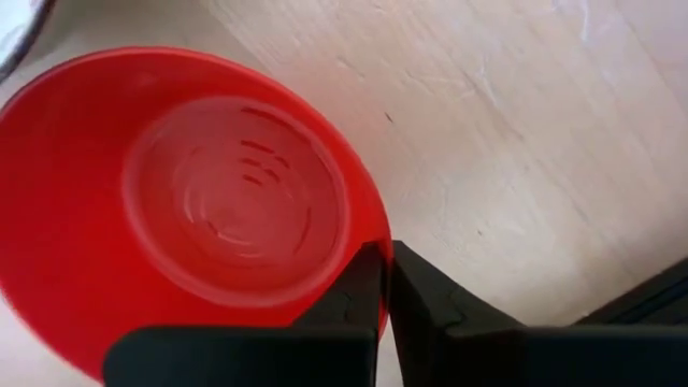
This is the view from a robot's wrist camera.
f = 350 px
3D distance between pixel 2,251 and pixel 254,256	3.0 in
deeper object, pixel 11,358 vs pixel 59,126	pixel 11,358
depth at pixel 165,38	4.7 in
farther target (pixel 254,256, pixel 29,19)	pixel 254,256
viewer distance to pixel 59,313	4.5 in
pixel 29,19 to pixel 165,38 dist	2.1 in
